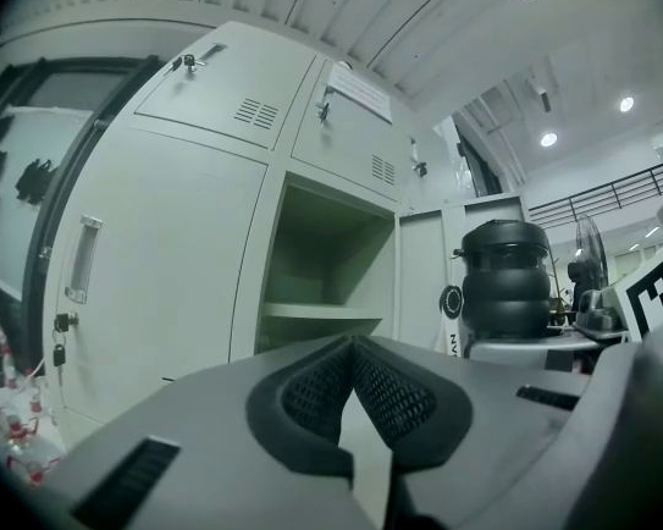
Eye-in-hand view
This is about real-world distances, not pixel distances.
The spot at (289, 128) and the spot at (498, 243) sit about 14.7 inches from each other.
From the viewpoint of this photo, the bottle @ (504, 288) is 4.5 inches away.
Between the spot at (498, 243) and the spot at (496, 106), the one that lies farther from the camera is the spot at (496, 106).
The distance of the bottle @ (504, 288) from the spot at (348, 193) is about 11.7 inches.
